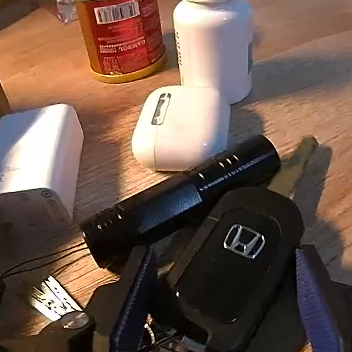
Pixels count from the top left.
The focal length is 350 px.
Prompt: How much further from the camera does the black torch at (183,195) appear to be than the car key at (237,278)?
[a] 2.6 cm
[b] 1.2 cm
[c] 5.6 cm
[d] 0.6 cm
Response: a

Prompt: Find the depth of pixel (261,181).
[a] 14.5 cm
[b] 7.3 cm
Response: a

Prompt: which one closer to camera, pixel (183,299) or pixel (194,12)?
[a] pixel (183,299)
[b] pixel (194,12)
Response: a

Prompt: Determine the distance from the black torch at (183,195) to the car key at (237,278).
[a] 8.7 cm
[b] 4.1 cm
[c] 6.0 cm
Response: b

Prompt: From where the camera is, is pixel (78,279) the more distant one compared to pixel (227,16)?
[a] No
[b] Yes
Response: a

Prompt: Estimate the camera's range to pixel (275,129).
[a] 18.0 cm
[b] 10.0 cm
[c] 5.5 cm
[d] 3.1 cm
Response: a

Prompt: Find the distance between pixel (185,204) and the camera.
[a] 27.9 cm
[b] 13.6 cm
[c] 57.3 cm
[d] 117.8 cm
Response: b

